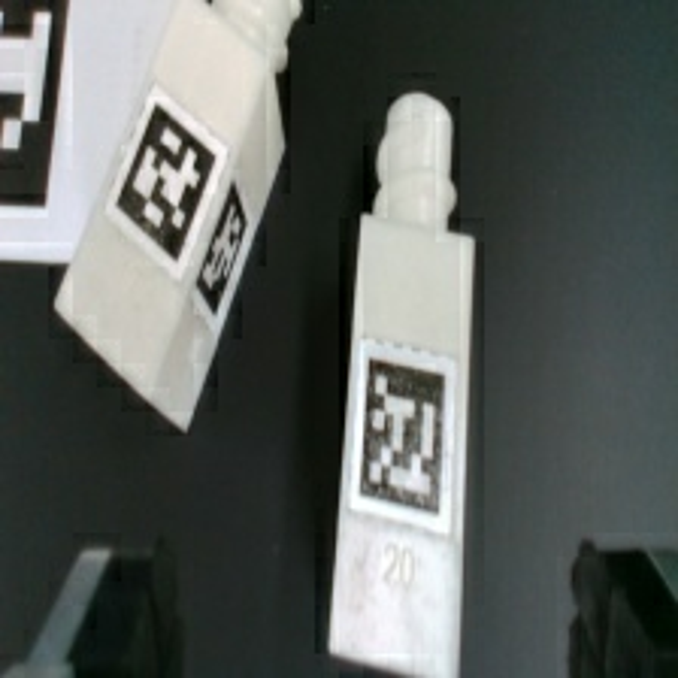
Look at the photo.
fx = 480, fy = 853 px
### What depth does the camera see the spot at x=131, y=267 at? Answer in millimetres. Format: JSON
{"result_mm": 125}

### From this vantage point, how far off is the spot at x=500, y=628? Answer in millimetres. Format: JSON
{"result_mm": 140}

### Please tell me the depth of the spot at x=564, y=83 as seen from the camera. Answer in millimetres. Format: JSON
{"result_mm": 164}

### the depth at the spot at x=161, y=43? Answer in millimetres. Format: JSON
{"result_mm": 133}

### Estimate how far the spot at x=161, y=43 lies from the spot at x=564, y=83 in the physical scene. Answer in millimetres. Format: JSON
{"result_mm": 129}

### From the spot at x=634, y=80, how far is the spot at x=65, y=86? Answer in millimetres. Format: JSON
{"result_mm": 195}

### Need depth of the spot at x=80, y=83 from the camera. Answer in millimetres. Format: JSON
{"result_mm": 164}

